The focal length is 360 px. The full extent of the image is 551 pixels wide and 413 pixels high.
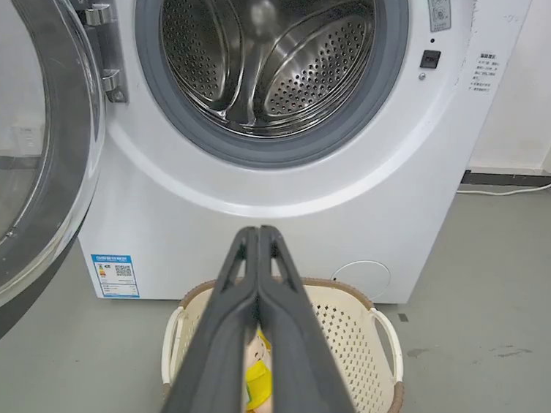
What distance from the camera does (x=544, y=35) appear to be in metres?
0.948

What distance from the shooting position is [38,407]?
1.714 feet

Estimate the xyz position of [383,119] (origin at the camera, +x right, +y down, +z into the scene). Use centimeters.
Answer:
(15.1, -12.4, 51.2)

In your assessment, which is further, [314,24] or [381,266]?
[314,24]

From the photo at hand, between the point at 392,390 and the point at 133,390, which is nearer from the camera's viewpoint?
the point at 392,390

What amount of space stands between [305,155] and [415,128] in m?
0.162

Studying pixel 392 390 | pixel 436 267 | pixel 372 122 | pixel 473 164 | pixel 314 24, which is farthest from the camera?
pixel 473 164

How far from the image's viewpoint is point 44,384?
21.77 inches

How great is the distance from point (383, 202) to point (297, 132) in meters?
0.175

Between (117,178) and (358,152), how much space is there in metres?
0.360

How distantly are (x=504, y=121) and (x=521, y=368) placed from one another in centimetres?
75.1

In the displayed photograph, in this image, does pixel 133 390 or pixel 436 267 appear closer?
pixel 133 390

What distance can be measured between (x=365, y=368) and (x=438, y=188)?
0.976 feet

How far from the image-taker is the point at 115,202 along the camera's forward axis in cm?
54.5

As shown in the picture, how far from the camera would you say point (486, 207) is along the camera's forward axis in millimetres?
1097

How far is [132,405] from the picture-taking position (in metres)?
0.537

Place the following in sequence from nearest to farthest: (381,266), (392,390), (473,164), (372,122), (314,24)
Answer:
(392,390) → (372,122) → (381,266) → (314,24) → (473,164)

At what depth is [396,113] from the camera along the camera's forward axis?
0.507 m

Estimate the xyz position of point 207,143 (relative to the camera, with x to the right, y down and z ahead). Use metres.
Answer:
(-0.102, -0.092, 0.522)

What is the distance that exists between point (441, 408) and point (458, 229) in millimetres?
552

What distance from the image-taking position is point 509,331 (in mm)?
711

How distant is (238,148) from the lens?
0.533m

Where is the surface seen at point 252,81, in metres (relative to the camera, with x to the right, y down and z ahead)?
(-0.057, -0.291, 0.833)
